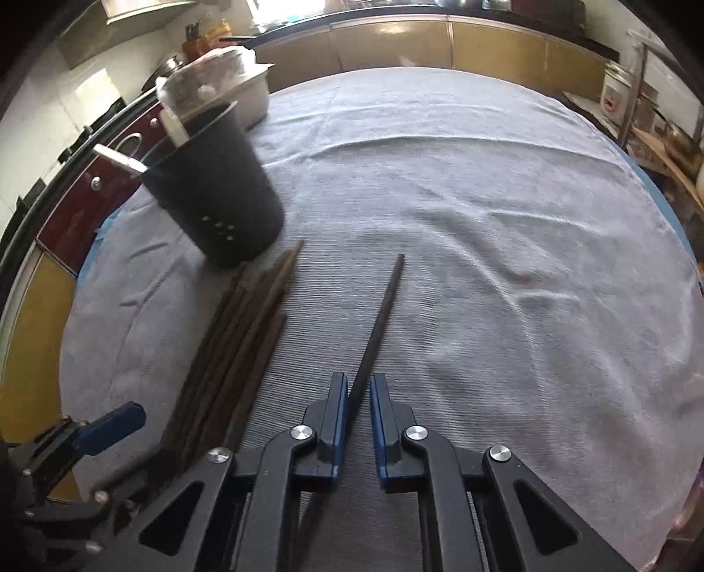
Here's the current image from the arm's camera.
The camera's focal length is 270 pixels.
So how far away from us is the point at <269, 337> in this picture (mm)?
About 153 millimetres from the camera.
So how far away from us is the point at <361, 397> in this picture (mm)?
About 128 millimetres from the camera.
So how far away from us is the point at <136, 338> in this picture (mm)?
About 180 millimetres from the camera.
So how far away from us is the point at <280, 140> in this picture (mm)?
About 277 millimetres from the camera.
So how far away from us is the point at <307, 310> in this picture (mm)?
About 157 millimetres from the camera.
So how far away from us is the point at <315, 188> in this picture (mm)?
About 209 millimetres from the camera.
